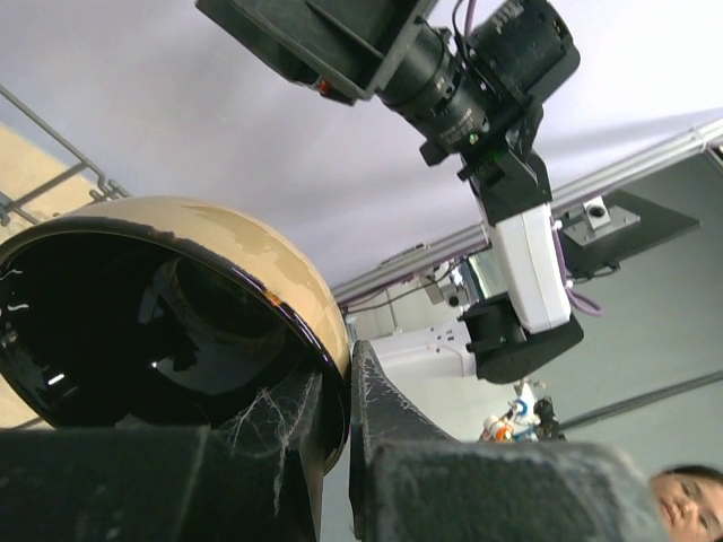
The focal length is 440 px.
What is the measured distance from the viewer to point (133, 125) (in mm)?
546

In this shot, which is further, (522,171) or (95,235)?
(522,171)

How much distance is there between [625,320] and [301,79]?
2939mm

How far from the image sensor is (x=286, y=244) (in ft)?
0.42

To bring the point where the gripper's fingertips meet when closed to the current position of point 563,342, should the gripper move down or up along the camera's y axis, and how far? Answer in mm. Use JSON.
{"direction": "down", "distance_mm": 54}

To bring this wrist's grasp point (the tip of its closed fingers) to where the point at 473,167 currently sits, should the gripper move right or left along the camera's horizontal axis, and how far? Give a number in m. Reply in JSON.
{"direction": "right", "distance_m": 0.095}

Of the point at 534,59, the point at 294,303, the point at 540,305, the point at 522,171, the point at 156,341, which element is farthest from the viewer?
the point at 540,305

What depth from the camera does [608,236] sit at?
0.80m

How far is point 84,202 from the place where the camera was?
20.58 inches

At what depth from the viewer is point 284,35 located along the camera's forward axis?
224mm

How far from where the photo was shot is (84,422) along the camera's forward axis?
154 mm

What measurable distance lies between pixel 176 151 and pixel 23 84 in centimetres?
17.1

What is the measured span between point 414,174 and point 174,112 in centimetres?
36.9

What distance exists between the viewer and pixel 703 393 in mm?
2454

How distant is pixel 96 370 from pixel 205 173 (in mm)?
526

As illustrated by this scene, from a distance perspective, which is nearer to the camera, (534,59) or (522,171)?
(534,59)

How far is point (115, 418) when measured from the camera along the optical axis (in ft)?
0.53

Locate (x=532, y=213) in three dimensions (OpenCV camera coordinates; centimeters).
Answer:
(15.0, -5.5, 39.6)

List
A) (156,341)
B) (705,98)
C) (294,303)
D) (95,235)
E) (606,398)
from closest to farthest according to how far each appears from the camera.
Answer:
(294,303) < (95,235) < (156,341) < (705,98) < (606,398)

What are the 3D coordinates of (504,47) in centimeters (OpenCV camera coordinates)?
(9.7, -16.1, 30.9)

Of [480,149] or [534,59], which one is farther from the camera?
[480,149]

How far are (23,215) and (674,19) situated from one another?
0.82m

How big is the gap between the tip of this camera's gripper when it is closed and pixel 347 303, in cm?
79.7

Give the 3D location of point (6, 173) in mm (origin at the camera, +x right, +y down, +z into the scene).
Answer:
(-368, -104, 443)

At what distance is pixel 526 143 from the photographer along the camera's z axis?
1.167 feet

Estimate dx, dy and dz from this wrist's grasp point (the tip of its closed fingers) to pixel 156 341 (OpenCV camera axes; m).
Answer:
(-0.074, 0.001, 0.021)

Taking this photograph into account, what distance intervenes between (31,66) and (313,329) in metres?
0.55
